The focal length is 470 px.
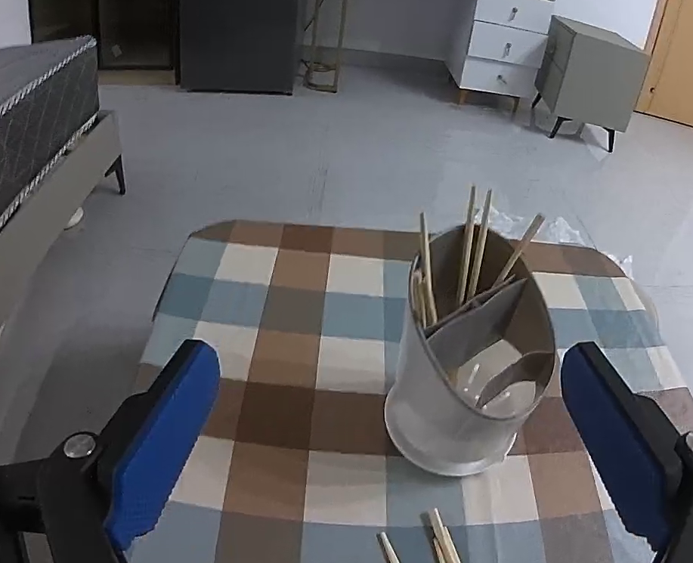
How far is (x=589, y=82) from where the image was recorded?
1.53 metres

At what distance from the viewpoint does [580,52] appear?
1.46 metres

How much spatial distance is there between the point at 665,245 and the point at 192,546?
1520mm

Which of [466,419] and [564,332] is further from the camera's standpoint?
[564,332]

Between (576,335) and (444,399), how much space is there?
0.914ft

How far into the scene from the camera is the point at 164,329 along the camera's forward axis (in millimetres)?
445

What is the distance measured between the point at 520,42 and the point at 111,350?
1814 mm

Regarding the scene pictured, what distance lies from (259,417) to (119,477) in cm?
33.3

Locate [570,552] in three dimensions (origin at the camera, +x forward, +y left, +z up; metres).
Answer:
(0.302, -0.174, -0.228)

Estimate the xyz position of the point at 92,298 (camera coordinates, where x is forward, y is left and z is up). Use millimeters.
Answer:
(908, 552, -51)

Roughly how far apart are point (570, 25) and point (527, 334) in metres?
1.80

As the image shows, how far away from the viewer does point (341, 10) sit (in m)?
1.88

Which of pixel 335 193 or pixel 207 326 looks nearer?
pixel 207 326

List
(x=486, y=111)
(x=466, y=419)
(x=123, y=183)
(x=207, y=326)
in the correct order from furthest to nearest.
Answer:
(x=486, y=111)
(x=123, y=183)
(x=207, y=326)
(x=466, y=419)

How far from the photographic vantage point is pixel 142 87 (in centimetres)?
174.6

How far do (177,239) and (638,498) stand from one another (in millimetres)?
1119

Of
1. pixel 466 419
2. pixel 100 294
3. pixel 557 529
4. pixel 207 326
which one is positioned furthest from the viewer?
pixel 100 294

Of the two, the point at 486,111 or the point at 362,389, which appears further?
the point at 486,111

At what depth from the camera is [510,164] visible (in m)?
1.54

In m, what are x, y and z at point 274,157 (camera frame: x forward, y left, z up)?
(1.407, 0.227, 0.380)

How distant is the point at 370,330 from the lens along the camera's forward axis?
472mm

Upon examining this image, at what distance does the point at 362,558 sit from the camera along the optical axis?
0.30m

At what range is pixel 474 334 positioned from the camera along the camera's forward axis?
0.32 meters
